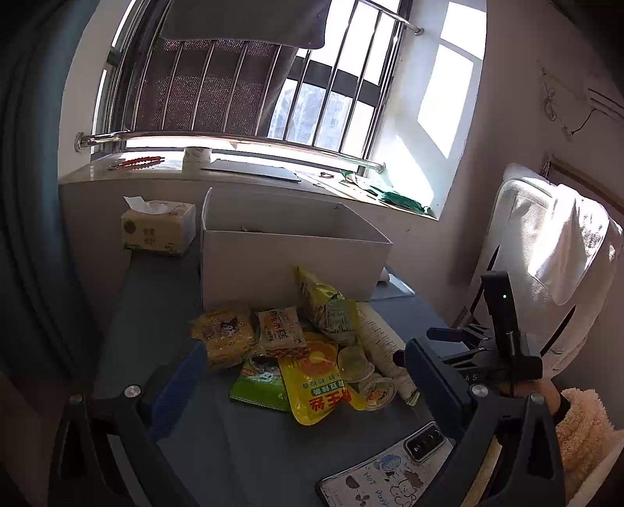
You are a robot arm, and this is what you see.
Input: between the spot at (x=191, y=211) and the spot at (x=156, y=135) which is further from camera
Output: The spot at (x=156, y=135).
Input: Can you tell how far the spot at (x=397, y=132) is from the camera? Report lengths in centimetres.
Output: Approximately 93.4 cm.
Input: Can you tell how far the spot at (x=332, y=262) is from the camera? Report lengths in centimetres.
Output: Approximately 34.2 cm.
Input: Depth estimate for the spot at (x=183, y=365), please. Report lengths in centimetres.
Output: Approximately 8.2 cm.
